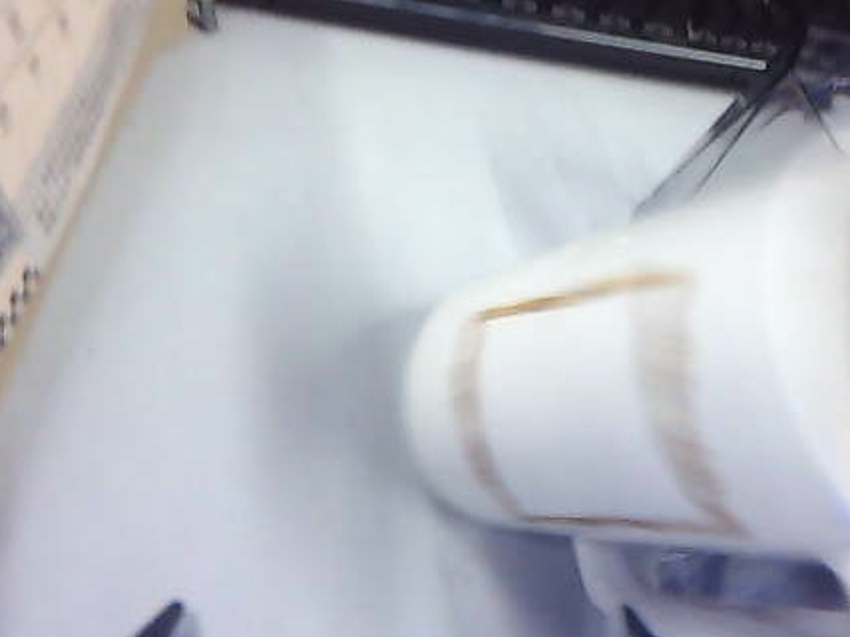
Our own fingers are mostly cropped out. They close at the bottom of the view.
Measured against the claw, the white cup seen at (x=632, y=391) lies right.
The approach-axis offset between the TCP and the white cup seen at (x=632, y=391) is 6 centimetres.
